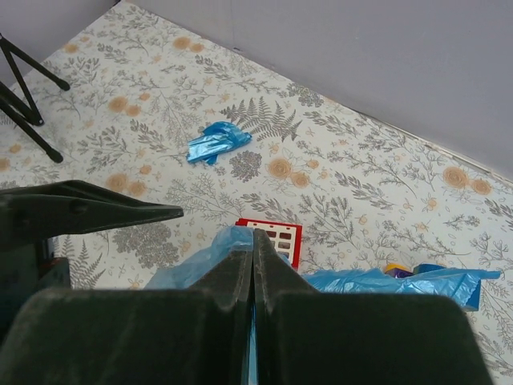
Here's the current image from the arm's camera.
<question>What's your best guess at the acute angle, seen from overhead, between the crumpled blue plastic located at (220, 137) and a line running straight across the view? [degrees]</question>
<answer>26</answer>
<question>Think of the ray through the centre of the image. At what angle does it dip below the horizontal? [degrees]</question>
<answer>64</answer>
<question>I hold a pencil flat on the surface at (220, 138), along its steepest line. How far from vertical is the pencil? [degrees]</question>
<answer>57</answer>
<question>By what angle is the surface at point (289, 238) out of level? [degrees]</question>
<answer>1</answer>
